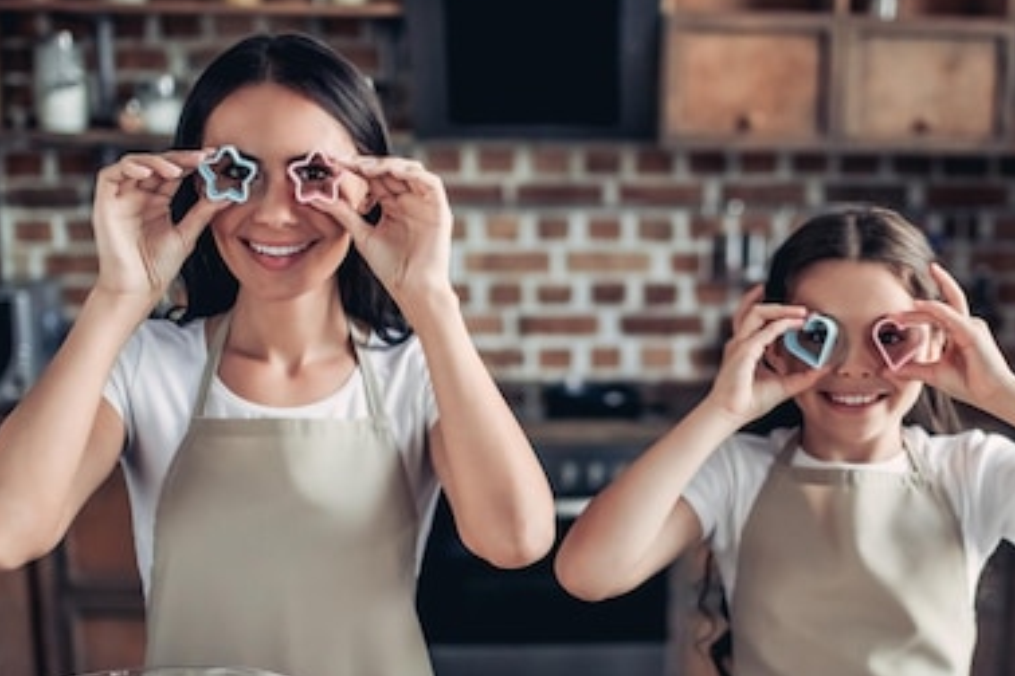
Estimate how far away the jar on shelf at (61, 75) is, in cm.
347.9
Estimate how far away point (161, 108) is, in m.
3.480
